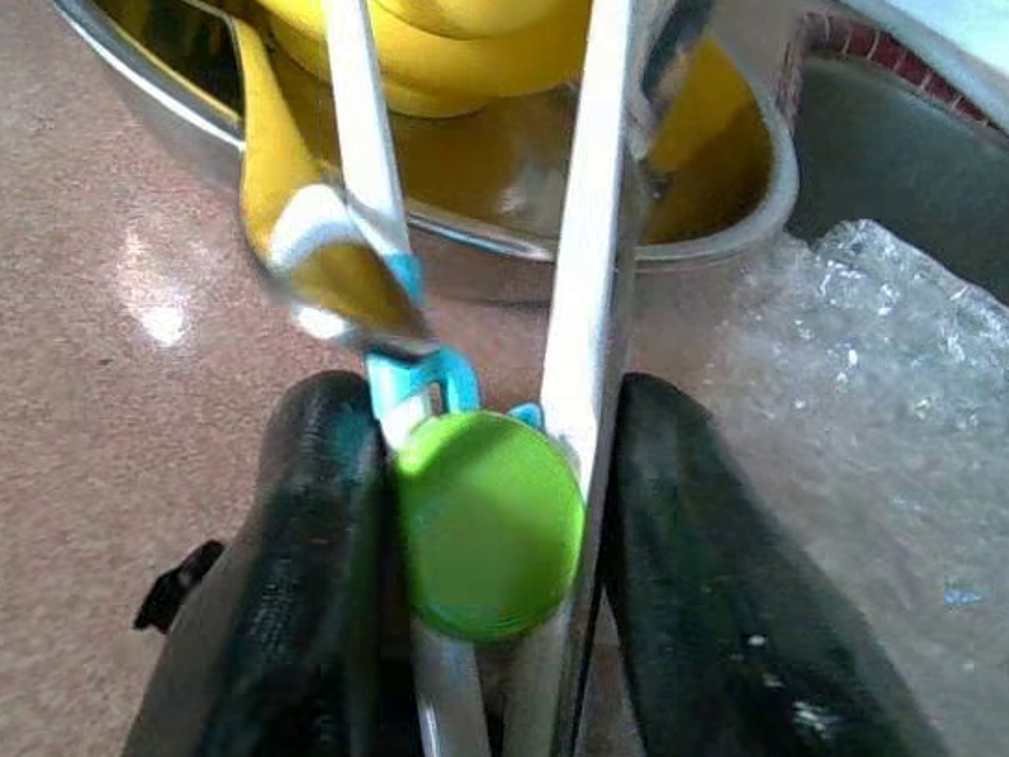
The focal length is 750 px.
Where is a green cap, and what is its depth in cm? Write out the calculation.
Pixel: (485, 526)
Endpoints: (484, 411), (499, 641)
Size in pixels = sqrt((499 - 484)^2 + (641 - 411)^2) = 230 px
True size ≈ 2.4 cm
Distance from the camera = focal length * true size / size in pixels = 750 * 2.4 / 230 = 7.8 cm
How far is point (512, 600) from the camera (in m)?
0.079
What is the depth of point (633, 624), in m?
0.072
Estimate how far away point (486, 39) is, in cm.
12.1
